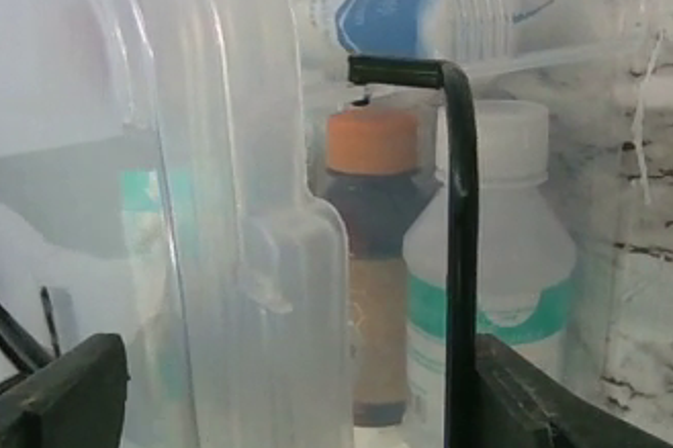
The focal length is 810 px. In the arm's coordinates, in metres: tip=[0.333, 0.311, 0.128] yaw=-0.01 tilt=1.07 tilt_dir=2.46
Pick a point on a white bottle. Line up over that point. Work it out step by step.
White bottle: pixel (528, 250)
Spot straight below the gripper: (288, 347)
Offset right in the image ~ -0.016 m, after correcting for the viewing angle (in raw pixels, the point is right of the landing spot)
Offset up in the image ~ -0.001 m
Image right, in the arm's axes = (cos(yaw), sin(yaw)) = (cos(-0.01), sin(-0.01)) = (1.000, -0.010)
Image up, in the arm's axes = (-sin(yaw), cos(yaw)) = (0.010, 1.000)
Move = offset right * image right + offset up * image up = -0.016 * (1.000, -0.010) + (-0.001) * (0.010, 1.000) = (-0.016, -0.001) m
New position = tip + move = (0.333, 0.311) + (-0.016, -0.001) = (0.317, 0.310) m
Length of the move = sqrt((-0.016)**2 + (-0.001)**2) = 0.016 m
Lined up already (within 0.02 m)? 0.016 < 0.02, so yes
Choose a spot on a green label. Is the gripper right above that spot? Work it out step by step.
Green label: pixel (428, 301)
Spot straight below the gripper: (288, 347)
Offset right in the image ~ -0.033 m, after correcting for the viewing angle (in raw pixels, the point is right of the landing spot)
Offset up in the image ~ -0.015 m, after correcting for the viewing angle (in raw pixels, the point is above the landing spot)
Image right, in the arm's axes = (cos(yaw), sin(yaw)) = (cos(-0.01), sin(-0.01)) = (1.000, -0.010)
Image up, in the arm's axes = (-sin(yaw), cos(yaw)) = (0.010, 1.000)
Move = offset right * image right + offset up * image up = -0.033 * (1.000, -0.010) + (-0.015) * (0.010, 1.000) = (-0.033, -0.015) m
New position = tip + move = (0.333, 0.311) + (-0.033, -0.015) = (0.300, 0.296) m
Length of the move = sqrt((-0.033)**2 + (-0.015)**2) = 0.036 m
Lined up (within 0.02 m)? 0.036 >= 0.02, so no
